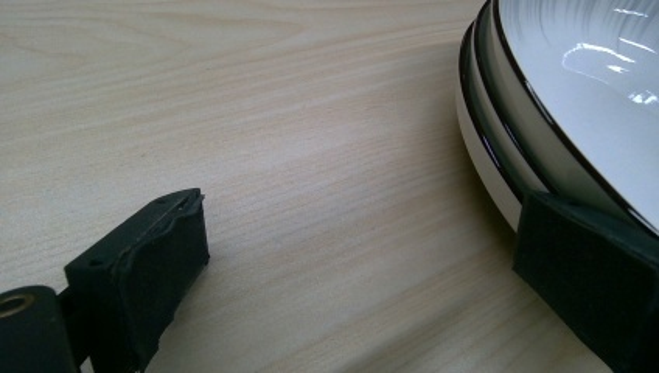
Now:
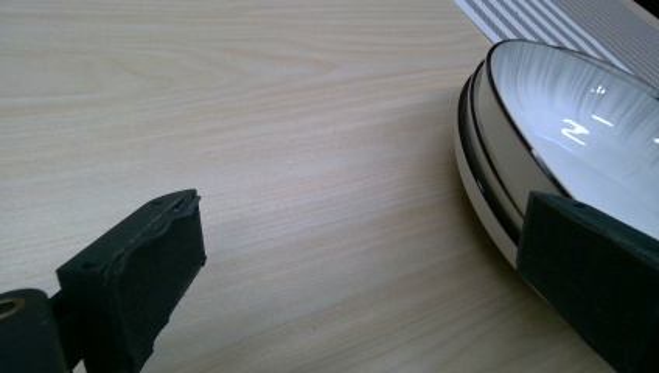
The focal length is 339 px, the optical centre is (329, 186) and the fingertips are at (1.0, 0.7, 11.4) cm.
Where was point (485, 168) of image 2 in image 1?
[502, 138]
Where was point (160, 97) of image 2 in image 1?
[72, 79]
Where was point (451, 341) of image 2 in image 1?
out of view
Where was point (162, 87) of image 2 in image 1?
[74, 67]
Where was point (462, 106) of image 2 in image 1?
[464, 62]
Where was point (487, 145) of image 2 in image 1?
[502, 107]
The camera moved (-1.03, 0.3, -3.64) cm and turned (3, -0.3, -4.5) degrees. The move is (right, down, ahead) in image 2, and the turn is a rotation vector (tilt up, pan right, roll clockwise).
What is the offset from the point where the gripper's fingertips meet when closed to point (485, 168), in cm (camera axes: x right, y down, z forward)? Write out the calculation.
Same point in image 1: (502, 138)
Lens distortion: small
With the camera's turn undone = (502, 138) rotated by (-3, 0.3, 4.5) degrees = (506, 170)
Shift in x = 506 − 485 = 21 px
Pixels from centre = 506 − 329 = 177 px
Depth = (focal length × move right − pixels from centre × move ahead) / shift = (339 × (-1.03) − 177 × (-3.64)) / 21 = (-349.17 − (-644.28)) / 21 = 295.11 / 21 = 14.1 cm
Right of the camera = (x − centre x) × depth / focal length = (485 − 329) × 14.1 / 339 = 6.5 cm
Down from the camera = (y − centre y) × depth / focal length = (168 − 186) × 14.1 / 339 = -0.7 cm
Offset = (right, down, depth) − fingertips = (6.5, -0.7, 14.1) − (1.0, 0.7, 11.4) = (5.5, -1.4, 2.7) cm
Would closing now pinch that exact spot? no
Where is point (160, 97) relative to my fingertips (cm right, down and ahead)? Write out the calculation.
Same point in image 1: (72, 79)
Lens distortion: small
With the camera's turn undone = (72, 79) rotated by (-3, 0.3, 4.5) degrees = (87, 79)
Shift in x = 87 − 160 = -73 px
Pixels from centre = 87 − 329 = -242 px
Depth = (focal length × move right − pixels from centre × move ahead) / shift = (339 × (-1.03) − (-242) × (-3.64)) / (-73) = (-349.17 − 880.88) / (-73) = -1230.05 / (-73) = 16.8 cm
Right of the camera = (x − centre x) × depth / focal length = (160 − 329) × 16.8 / 339 = -8.4 cm
Down from the camera = (y − centre y) × depth / focal length = (97 − 186) × 16.8 / 339 = -4.4 cm
Offset = (right, down, depth) − fingertips = (-8.4, -4.4, 16.8) − (1.0, 0.7, 11.4) = (-9.4, -5.1, 5.4) cm
Would closing now pinch that exact spot? no
